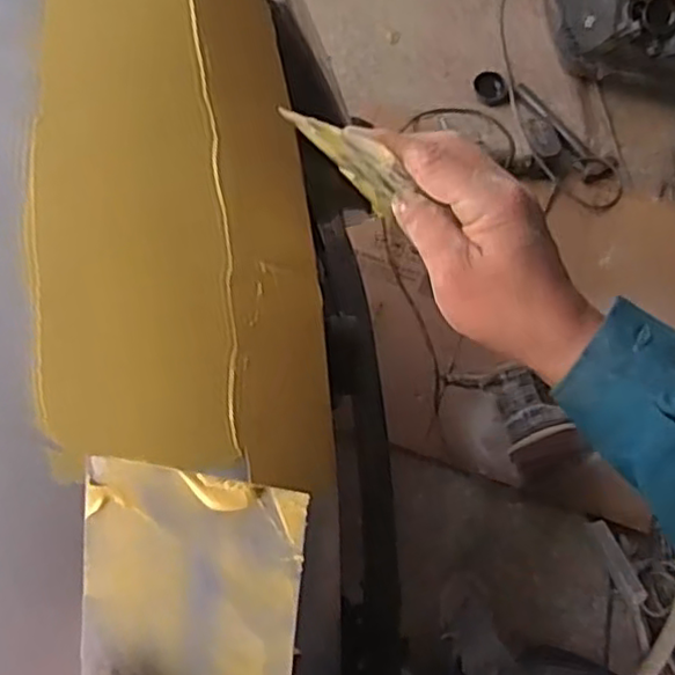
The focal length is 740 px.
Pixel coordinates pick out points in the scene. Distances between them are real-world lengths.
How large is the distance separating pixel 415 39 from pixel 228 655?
181.2 centimetres

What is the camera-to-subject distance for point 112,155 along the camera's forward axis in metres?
0.432

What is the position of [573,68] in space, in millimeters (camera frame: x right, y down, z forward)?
(566, -640, 1802)

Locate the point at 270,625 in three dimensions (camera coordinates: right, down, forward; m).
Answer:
(-0.025, 0.106, 0.269)

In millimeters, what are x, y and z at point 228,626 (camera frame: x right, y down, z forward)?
(-40, 105, 267)

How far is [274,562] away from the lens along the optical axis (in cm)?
26.4

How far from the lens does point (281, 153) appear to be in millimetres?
505

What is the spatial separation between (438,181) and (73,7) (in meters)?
0.241

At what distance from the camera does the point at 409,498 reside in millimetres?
1472

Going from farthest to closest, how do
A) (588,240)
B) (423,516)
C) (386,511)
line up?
1. (588,240)
2. (423,516)
3. (386,511)

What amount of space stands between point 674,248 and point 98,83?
144.4 centimetres

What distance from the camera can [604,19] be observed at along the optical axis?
1.690 meters

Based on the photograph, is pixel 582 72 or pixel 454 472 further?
pixel 582 72

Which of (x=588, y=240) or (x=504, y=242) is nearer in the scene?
(x=504, y=242)

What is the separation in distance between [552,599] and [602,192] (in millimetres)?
916

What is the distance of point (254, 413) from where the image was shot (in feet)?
1.409

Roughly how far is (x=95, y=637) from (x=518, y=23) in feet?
6.198

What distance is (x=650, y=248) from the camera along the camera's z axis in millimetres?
1622

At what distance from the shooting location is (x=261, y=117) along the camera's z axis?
501 millimetres

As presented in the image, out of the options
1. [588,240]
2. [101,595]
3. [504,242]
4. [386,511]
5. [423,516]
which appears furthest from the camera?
[588,240]

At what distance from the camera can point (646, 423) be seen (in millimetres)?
393

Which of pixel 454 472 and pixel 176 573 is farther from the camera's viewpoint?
pixel 454 472

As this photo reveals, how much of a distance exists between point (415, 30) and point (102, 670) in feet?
6.027
